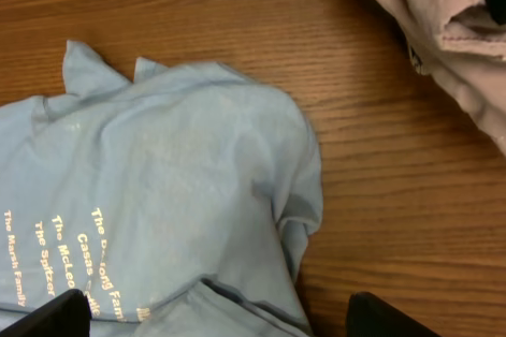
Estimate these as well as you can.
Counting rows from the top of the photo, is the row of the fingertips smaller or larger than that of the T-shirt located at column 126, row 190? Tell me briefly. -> The row number is larger for the fingertips.
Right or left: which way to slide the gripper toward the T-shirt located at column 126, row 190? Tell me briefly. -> left
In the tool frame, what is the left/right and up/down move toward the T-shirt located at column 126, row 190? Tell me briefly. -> Go 0.077 m to the left and 0.055 m down.
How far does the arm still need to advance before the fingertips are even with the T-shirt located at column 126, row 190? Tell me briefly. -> 0.188 m along the approach axis.
